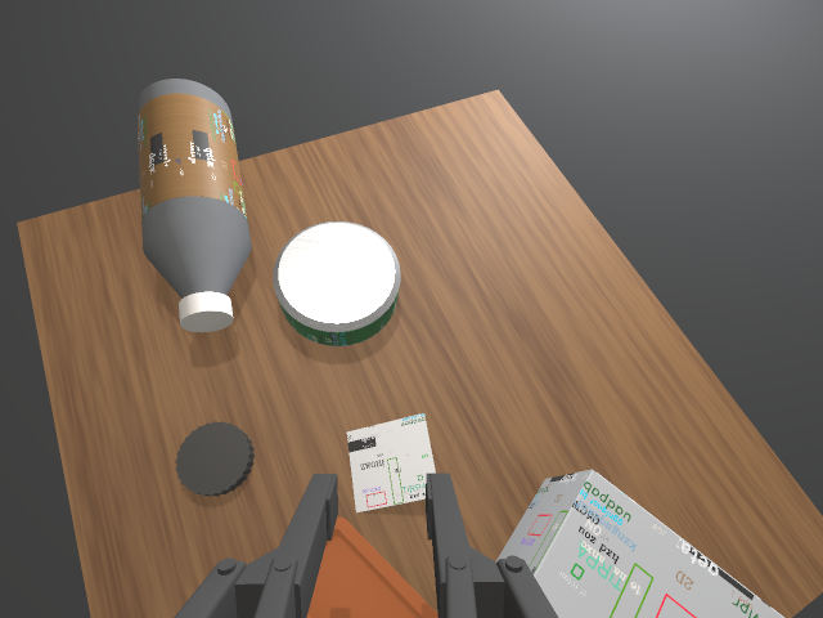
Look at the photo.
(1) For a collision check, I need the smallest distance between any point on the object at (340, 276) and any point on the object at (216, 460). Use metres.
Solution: 0.071 meters
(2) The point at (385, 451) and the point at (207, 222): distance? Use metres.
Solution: 0.177 meters
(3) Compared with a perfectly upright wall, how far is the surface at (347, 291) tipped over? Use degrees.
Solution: 90°
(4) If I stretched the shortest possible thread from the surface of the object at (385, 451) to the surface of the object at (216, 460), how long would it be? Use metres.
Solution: 0.057 meters
